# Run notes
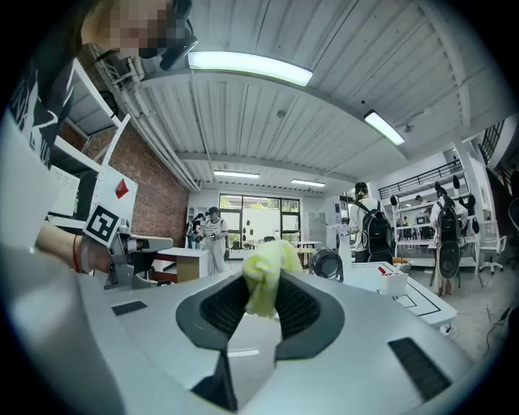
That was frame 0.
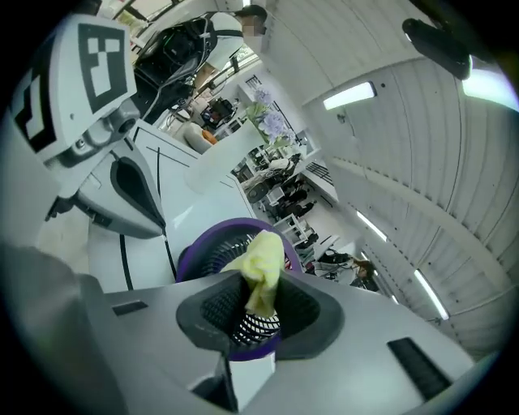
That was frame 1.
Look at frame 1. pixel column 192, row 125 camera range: 6.1 feet
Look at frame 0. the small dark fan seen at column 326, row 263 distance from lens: 1.7 feet
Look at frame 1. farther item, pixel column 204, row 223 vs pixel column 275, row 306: Pixel column 204, row 223
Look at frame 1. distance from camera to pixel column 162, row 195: 0.7 feet
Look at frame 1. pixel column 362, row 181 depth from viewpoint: 8.7 feet
